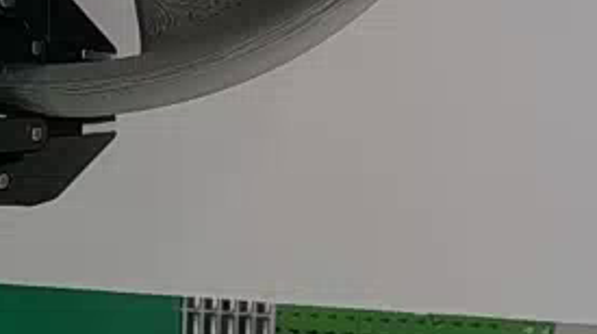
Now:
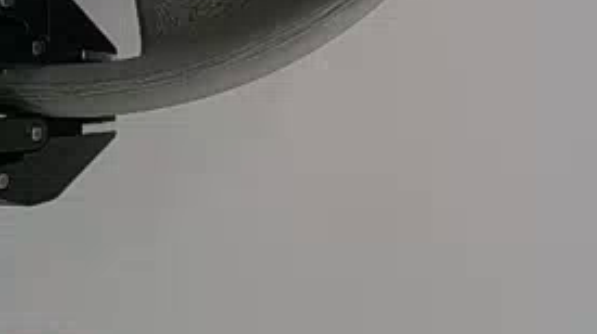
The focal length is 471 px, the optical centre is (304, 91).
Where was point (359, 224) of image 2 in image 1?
[343, 204]
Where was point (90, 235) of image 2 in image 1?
[147, 214]
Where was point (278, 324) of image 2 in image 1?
[285, 278]
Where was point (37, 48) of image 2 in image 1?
on the gripper
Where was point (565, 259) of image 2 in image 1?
[506, 229]
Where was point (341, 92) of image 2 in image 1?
[326, 106]
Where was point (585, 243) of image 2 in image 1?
[521, 217]
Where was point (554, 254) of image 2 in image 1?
[497, 226]
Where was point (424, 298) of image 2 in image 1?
[394, 259]
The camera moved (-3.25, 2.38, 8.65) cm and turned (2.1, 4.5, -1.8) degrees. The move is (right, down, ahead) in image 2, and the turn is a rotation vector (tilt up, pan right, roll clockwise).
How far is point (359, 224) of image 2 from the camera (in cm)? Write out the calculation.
Same point in image 1: (343, 204)
Lens distortion: small
Without the rotation = (343, 204) rotated by (-2.1, -4.5, 1.8) degrees = (302, 223)
Shift in x = 302 - 359 = -57 px
Pixels from centre = 302 - 304 = -2 px
Depth = (focal length * move right - pixels from centre * move ahead) / shift = (471 * (-3.25) - (-2) * 8.65) / (-57) = (-1530.75 - (-17.3)) / (-57) = -1513.45 / (-57) = 26.6 cm
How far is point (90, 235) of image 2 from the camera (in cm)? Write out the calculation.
Same point in image 1: (147, 214)
Lens distortion: small
Without the rotation = (147, 214) rotated by (-2.1, -4.5, 1.8) degrees = (99, 231)
Shift in x = 99 - 90 = 9 px, too small to triangulate
Depth ~ 25.8 cm
